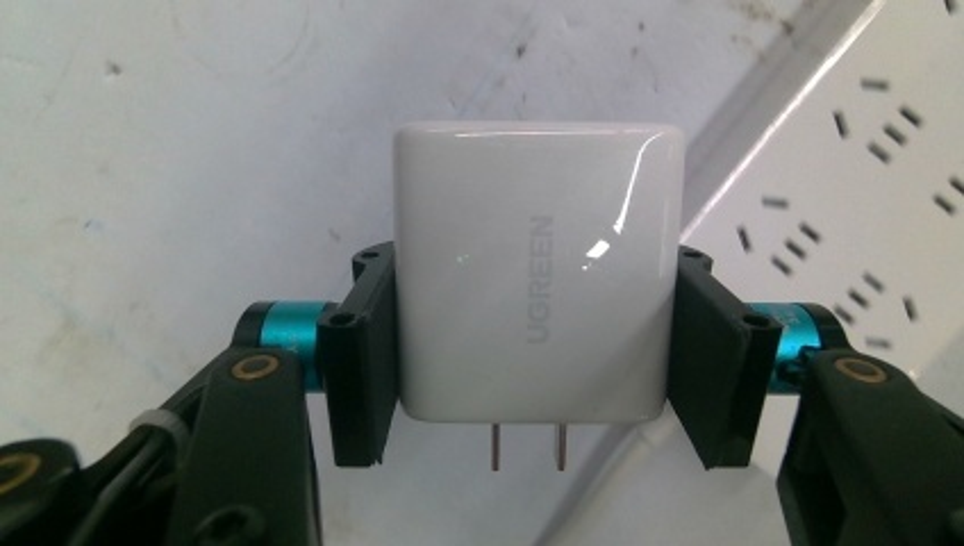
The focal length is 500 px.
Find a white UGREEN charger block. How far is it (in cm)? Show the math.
Location: (537, 203)
Edge pixels: (539, 123), (539, 422)
Apparent span = 422 - 123 = 299 px
Real span ≈ 5.5 cm
Distance = focal length * real span / apparent span = 500 * 5.5 / 299 = 9.2 cm
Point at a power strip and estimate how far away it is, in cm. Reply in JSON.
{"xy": [828, 226], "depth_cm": 14.7}
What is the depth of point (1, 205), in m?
0.19
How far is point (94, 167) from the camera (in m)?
0.18
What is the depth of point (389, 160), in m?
0.18
